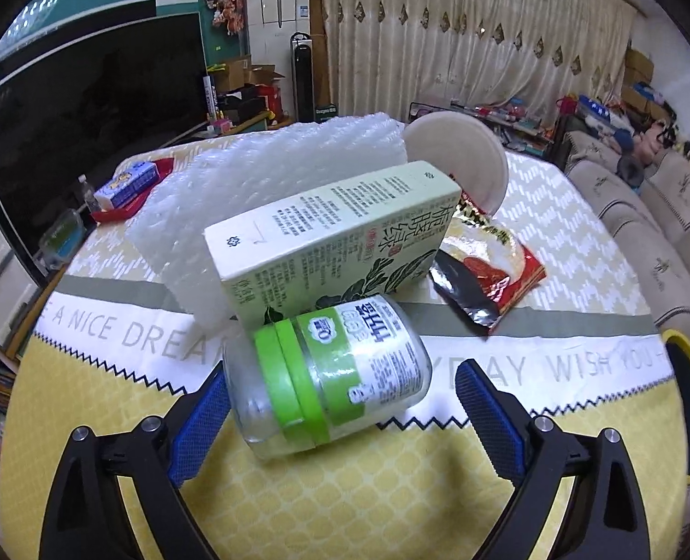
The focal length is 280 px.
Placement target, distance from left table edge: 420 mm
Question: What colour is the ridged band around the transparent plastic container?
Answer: Bright green.

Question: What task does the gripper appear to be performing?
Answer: Grasping a plastic container.

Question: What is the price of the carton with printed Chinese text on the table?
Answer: Cannot be determined from the photo.

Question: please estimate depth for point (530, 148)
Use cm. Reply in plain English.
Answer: In this image, the depth of point (530, 148) is roughly 179.7 cm.

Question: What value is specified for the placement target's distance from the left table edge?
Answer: The specified distance from the left table edge is 420 mm.

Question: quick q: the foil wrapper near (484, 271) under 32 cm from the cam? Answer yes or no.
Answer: Yes

